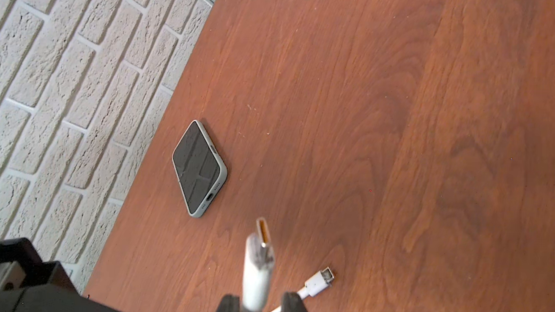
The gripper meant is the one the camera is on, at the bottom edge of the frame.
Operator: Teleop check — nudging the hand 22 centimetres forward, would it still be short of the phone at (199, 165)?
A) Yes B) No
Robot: A)
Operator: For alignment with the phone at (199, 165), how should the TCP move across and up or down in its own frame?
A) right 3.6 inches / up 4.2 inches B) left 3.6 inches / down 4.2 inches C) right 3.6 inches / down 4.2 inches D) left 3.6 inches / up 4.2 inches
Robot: B)
